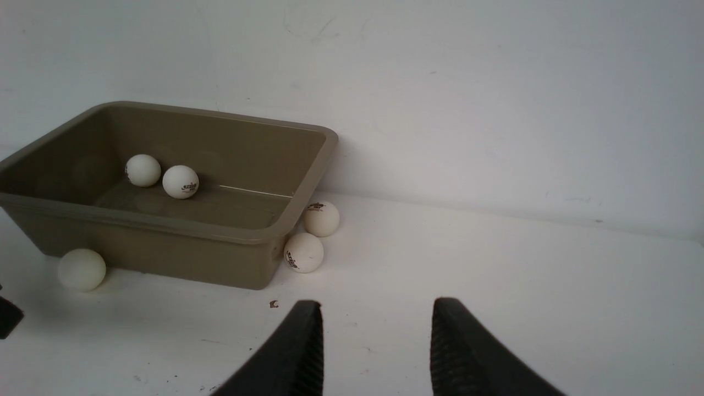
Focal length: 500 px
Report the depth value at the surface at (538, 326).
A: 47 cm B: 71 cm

A

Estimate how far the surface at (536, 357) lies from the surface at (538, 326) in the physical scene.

4 cm.

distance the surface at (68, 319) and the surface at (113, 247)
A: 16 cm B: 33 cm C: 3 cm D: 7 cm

D

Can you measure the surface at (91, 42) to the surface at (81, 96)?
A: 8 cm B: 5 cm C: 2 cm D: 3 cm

A

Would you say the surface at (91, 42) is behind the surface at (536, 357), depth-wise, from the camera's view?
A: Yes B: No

A

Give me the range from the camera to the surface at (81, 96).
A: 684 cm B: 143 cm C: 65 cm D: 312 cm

C

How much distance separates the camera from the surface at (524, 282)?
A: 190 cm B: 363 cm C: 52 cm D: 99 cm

C

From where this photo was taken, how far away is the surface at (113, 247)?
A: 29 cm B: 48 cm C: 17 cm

B

